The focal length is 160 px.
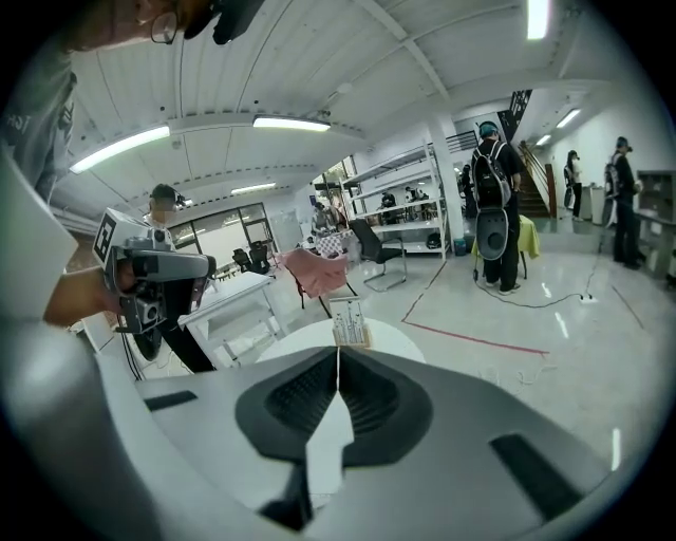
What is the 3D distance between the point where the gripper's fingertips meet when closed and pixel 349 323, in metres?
0.326

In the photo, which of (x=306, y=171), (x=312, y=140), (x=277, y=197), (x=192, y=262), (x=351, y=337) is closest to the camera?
(x=192, y=262)

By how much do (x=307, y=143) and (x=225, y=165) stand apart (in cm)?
179.0

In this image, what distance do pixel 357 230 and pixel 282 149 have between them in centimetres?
258.1

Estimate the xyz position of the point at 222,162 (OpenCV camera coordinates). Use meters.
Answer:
(-2.280, -2.080, 2.404)

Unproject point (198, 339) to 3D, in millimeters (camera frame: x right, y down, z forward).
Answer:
(-784, 407, 680)

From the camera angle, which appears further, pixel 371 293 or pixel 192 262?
pixel 371 293

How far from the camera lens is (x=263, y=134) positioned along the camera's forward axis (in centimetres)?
211.5

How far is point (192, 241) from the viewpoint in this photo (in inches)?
149.66

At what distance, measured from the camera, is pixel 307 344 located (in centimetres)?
47.1

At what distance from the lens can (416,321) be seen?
50.05 inches

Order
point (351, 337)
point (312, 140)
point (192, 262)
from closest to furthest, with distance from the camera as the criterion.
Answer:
point (192, 262) < point (351, 337) < point (312, 140)

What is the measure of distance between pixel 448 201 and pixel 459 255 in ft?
3.072

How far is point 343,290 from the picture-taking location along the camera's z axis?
2.311 metres

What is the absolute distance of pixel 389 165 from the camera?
2.575 metres

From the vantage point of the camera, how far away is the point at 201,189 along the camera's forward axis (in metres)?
2.879

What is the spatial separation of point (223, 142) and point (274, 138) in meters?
0.906

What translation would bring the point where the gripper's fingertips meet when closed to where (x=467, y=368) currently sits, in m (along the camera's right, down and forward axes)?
(0.786, 0.554, 0.600)

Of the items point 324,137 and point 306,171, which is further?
point 306,171

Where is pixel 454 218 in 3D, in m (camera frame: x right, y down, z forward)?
(2.011, -0.847, 2.327)

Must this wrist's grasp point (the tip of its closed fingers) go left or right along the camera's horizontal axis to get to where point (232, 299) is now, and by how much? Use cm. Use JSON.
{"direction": "left", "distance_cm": 58.4}

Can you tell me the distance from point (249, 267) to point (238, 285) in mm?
3330

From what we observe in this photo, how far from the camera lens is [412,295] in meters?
1.687

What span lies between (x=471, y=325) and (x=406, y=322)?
541 millimetres

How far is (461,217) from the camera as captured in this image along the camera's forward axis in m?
2.267

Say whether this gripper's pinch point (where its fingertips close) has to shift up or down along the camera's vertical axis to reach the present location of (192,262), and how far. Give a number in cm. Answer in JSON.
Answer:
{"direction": "up", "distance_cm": 5.8}

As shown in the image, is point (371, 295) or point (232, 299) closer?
point (232, 299)
